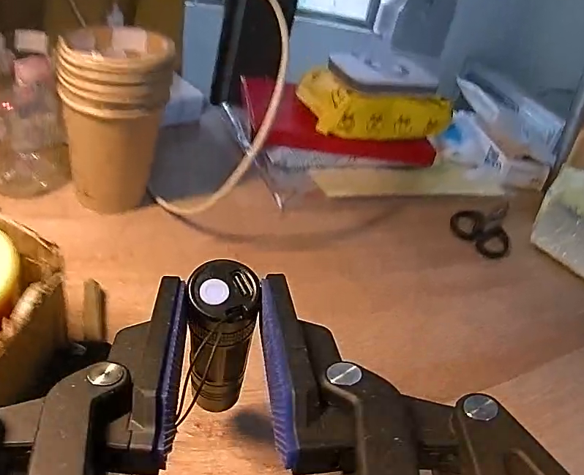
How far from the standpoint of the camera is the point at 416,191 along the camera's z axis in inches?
15.89

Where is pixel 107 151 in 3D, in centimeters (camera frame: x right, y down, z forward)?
(-11.3, -5.1, 25.7)

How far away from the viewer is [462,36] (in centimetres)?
210.4

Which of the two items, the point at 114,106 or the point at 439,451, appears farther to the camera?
the point at 114,106

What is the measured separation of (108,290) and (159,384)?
0.594 ft

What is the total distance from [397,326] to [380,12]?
219.7cm

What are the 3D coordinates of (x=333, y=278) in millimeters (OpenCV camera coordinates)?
(28, 28, 304)

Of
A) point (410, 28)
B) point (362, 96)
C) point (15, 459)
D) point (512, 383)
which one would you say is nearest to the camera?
point (15, 459)

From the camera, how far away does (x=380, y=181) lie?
1.314ft

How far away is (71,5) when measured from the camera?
0.329 m

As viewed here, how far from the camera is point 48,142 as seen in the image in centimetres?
26.5

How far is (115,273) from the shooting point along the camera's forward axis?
25.7cm

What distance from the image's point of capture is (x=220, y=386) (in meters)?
0.140

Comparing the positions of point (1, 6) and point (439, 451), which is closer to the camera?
point (439, 451)

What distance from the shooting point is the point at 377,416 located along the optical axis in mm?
75

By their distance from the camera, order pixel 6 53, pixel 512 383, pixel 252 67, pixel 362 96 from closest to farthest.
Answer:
pixel 6 53 → pixel 512 383 → pixel 362 96 → pixel 252 67

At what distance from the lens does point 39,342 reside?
164 mm

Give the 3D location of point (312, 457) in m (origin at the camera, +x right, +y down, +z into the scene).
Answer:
(0.005, 0.039, 0.074)

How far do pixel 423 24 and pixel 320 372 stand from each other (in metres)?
2.323

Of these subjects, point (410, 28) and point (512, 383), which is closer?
point (512, 383)

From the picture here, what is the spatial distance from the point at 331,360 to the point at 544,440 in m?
0.230

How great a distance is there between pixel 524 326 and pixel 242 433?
0.728ft

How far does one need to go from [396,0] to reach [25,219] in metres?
2.212
